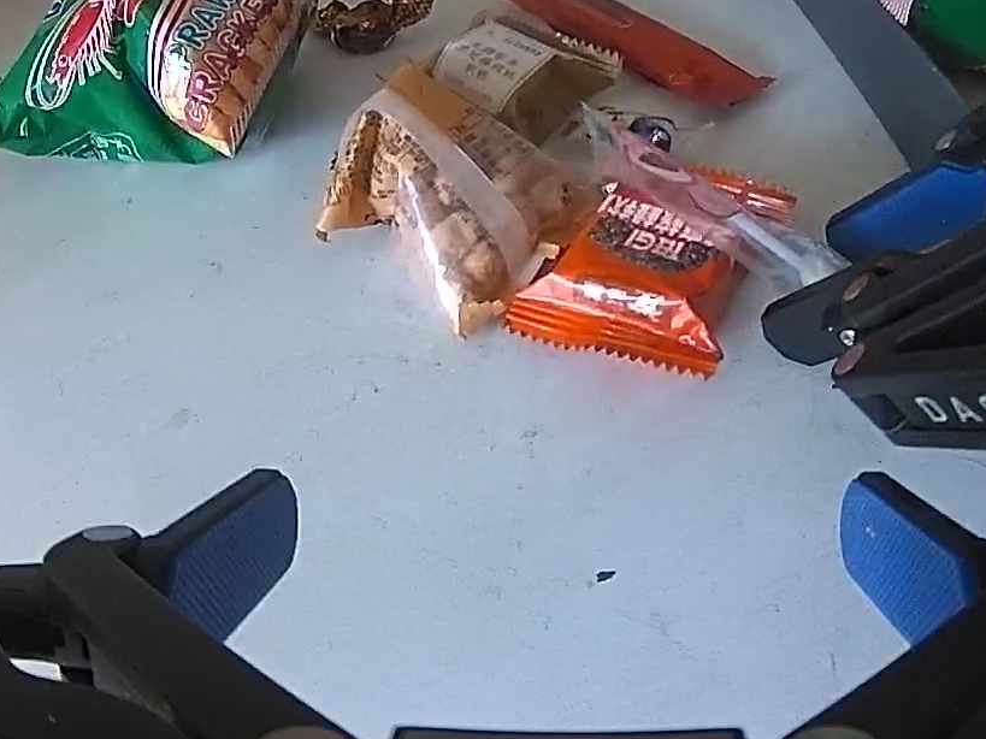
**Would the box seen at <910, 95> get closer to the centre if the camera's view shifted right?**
Yes.

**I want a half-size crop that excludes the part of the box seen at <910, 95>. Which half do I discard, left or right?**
Right.

